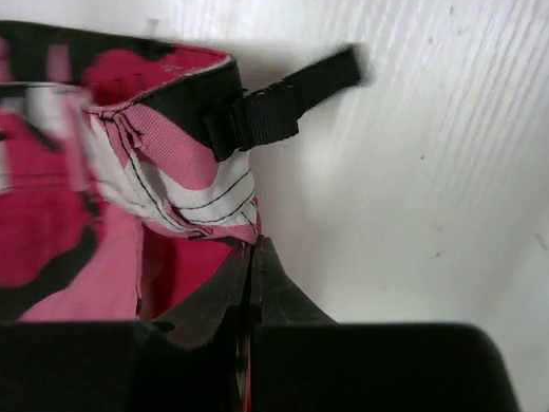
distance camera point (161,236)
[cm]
The depth is 17.5 centimeters.

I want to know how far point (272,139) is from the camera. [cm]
14.5 centimeters from the camera.

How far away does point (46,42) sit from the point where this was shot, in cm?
Its depth is about 15.8 centimeters.

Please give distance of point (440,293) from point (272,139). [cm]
I'd say 11.0 centimeters.

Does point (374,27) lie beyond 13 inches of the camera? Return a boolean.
false

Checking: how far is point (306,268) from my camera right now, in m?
The camera is 0.198 meters from point (306,268).

